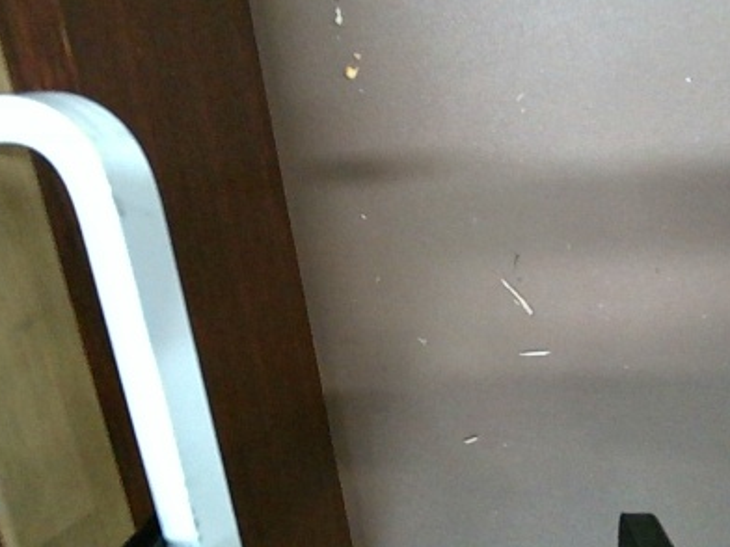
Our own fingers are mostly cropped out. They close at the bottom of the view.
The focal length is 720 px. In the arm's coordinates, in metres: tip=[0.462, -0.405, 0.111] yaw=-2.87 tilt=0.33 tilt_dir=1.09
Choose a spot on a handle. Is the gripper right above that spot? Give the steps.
Handle: pixel (131, 289)
Spot straight below the gripper: (497, 322)
Gap right in the image ≈ -0.039 m
Gap up in the image ≈ 0.067 m
Image right, in the arm's axes = (cos(yaw), sin(yaw)) = (cos(-2.87), sin(-2.87)) = (-0.963, -0.268)
Image up, in the arm's axes = (-sin(yaw), cos(yaw)) = (0.268, -0.963)
Move = gap right × image right + gap up × image up = -0.039 × (-0.963, -0.268) + 0.067 × (0.268, -0.963) = (0.056, -0.054) m
Target = tip + move = (0.462, -0.405) + (0.056, -0.054) = (0.518, -0.459) m
Distance to move = √(0.056² + (-0.054)²) = 0.078 m
Lined up (within 0.02 m)? 0.078 ≥ 0.02, so no
